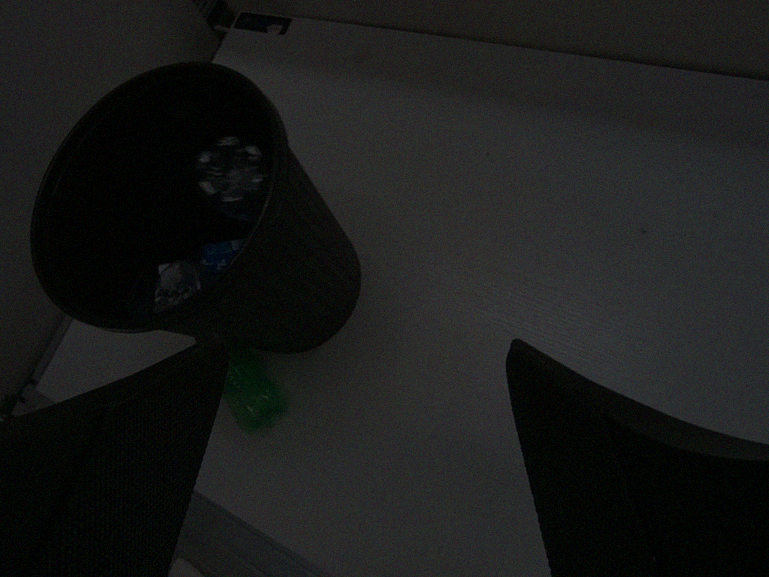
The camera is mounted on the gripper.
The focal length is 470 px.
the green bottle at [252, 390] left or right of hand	left
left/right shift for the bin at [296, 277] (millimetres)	left 75
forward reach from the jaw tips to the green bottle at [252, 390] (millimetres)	177
